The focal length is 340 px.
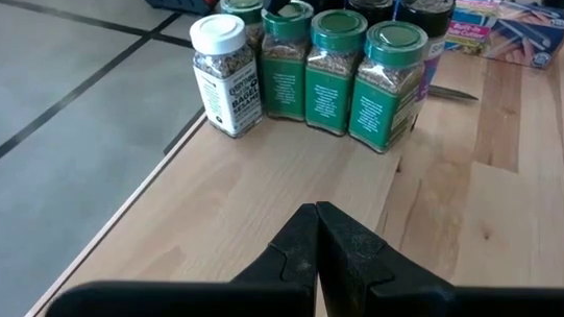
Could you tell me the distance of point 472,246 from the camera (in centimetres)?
29.7

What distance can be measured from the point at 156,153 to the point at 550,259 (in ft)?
4.678

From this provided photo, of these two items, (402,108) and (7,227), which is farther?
(7,227)

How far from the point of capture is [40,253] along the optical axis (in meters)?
1.193

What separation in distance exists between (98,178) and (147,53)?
0.944m

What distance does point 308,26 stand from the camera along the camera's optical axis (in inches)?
10.88

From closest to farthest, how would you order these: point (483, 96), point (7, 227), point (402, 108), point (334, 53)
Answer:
point (334, 53), point (402, 108), point (483, 96), point (7, 227)

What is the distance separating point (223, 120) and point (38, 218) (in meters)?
1.344

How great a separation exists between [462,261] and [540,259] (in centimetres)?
6.6

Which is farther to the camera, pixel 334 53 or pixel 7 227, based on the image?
pixel 7 227

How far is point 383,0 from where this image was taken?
288 millimetres

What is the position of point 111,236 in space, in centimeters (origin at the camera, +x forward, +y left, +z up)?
(27.4, 14.0, -6.3)

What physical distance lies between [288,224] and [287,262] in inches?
0.83

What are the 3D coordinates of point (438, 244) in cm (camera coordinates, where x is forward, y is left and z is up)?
(30.0, -14.0, -7.7)

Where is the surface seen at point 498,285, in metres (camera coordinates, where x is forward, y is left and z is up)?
(0.275, -0.178, -0.104)

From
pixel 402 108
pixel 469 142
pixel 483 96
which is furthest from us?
pixel 483 96

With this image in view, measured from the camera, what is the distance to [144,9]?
2411 mm

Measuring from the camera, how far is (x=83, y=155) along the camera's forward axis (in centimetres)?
150.1

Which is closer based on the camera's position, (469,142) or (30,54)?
(469,142)

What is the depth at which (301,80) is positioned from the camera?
0.991ft

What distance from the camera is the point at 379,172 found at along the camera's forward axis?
0.301m

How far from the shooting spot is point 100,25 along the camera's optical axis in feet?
7.534

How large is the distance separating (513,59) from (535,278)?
12.38 inches
